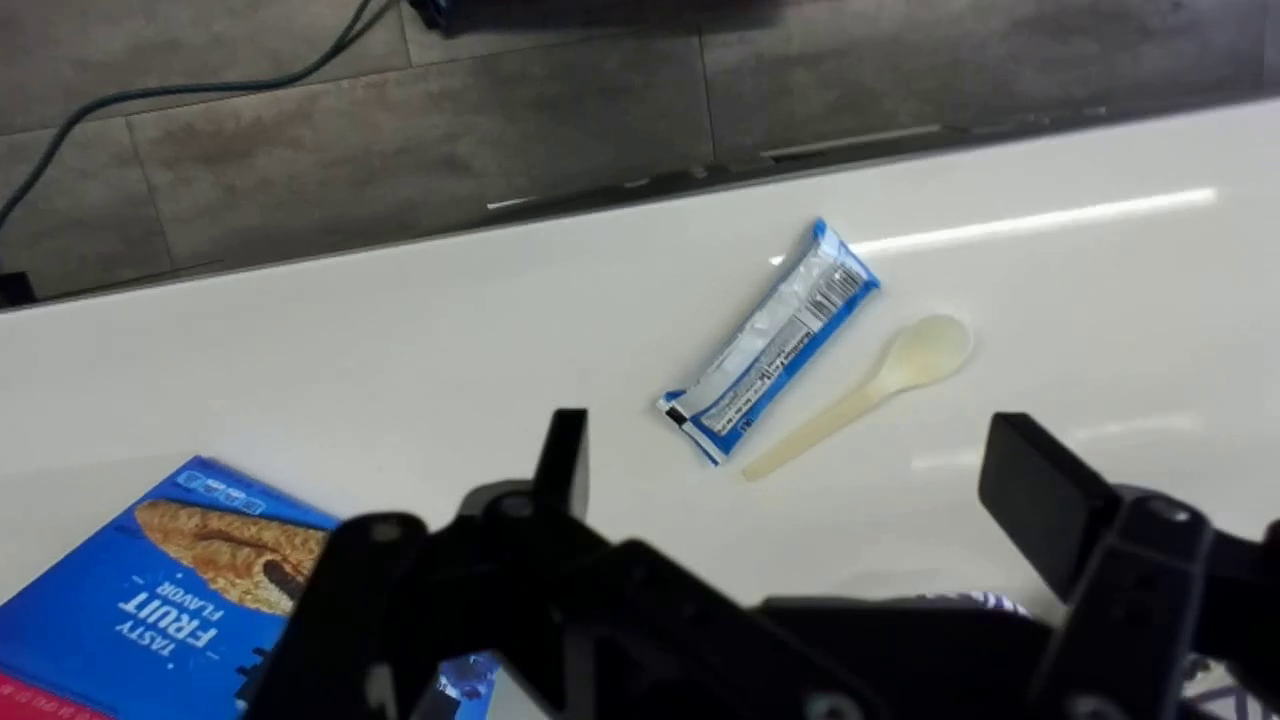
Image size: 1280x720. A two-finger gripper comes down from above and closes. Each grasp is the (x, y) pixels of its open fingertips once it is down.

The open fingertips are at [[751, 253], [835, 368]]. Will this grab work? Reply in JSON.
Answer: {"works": true}

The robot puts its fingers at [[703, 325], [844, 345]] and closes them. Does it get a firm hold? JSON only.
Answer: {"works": true}

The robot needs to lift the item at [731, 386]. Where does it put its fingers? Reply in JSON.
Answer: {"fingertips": [[722, 310], [806, 382]]}

